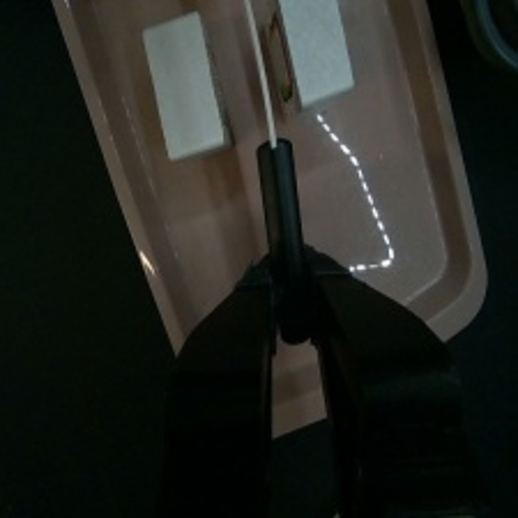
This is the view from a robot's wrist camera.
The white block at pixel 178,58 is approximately 20 mm in width.
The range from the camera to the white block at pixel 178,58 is 122 mm.
